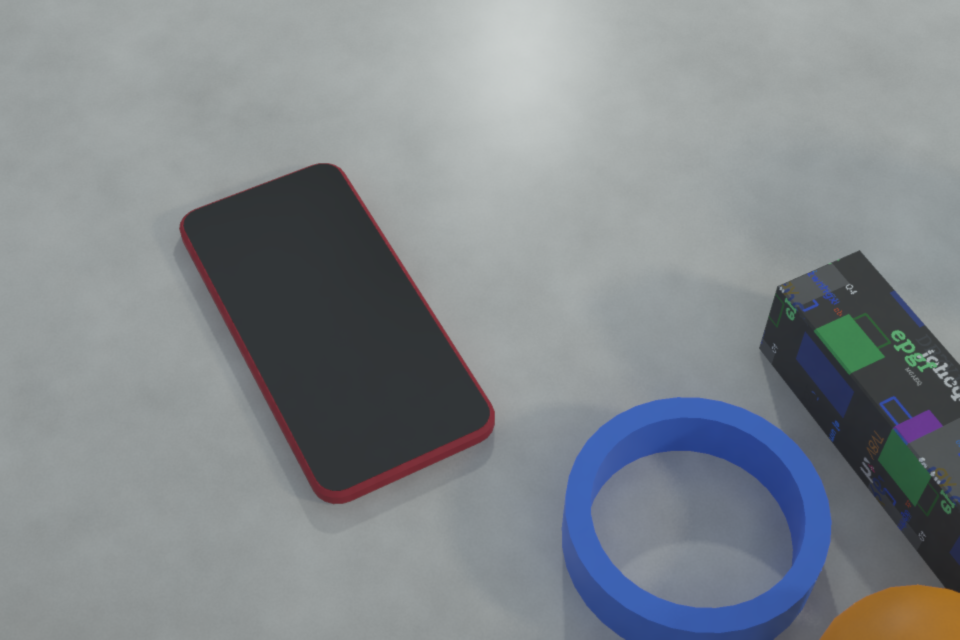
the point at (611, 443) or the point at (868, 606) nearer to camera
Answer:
The point at (868, 606)
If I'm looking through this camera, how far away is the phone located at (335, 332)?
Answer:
About 55.6 centimeters
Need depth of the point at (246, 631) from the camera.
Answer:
About 48.9 centimeters
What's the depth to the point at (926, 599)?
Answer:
About 43.1 centimeters
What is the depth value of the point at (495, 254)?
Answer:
About 59.1 centimeters
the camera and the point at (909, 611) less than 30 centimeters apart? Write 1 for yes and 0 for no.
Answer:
0
